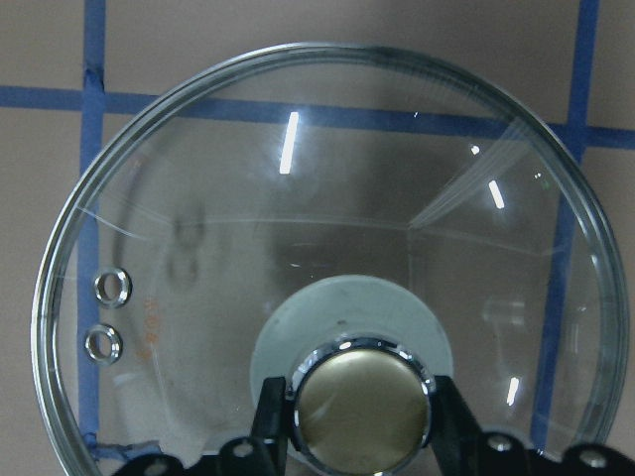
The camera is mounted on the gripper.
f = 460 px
| point (351, 37) depth (from camera) | 0.22 m |
| point (294, 424) depth (from camera) | 0.13 m |
| point (500, 459) depth (from camera) | 0.11 m |
| point (172, 125) depth (from camera) | 0.21 m |
| point (615, 136) depth (from camera) | 0.23 m |
| point (297, 313) depth (from camera) | 0.16 m |
| point (23, 170) z-depth | 0.22 m |
| point (500, 459) → point (615, 136) length | 0.20 m |
